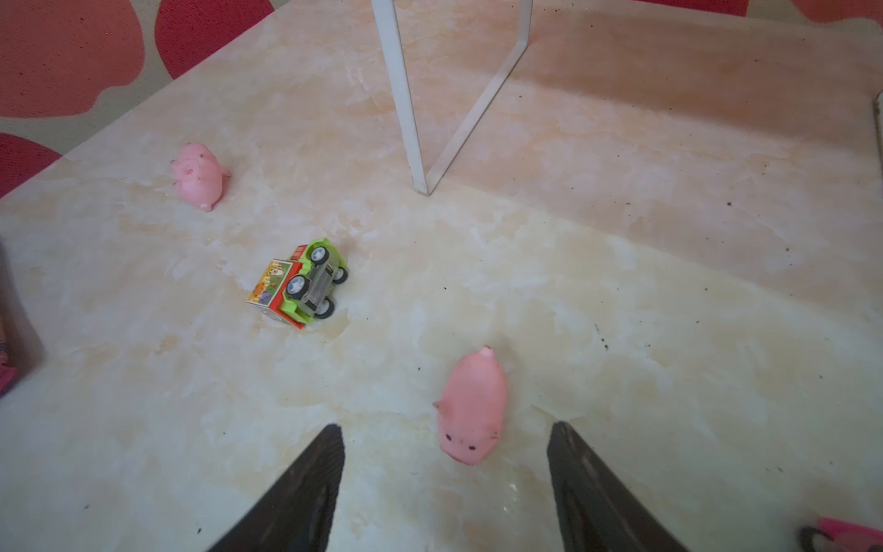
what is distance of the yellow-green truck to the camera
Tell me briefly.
Approximately 17.6 cm.

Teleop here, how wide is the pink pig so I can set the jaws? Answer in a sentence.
My estimate is 3.1 cm.

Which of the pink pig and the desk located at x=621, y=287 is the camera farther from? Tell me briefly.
the desk

